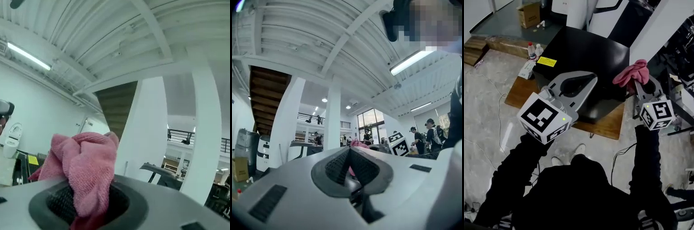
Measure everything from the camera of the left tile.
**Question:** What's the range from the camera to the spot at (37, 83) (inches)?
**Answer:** 91.7 in

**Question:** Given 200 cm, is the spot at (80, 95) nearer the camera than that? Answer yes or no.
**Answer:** No

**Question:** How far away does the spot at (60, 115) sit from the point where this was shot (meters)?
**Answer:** 3.019 m

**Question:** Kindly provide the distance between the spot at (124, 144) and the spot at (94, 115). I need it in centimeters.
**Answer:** 315.9 cm

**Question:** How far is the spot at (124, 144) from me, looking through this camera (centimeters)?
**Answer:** 129.1 cm

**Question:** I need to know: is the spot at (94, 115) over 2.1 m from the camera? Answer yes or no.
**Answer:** Yes

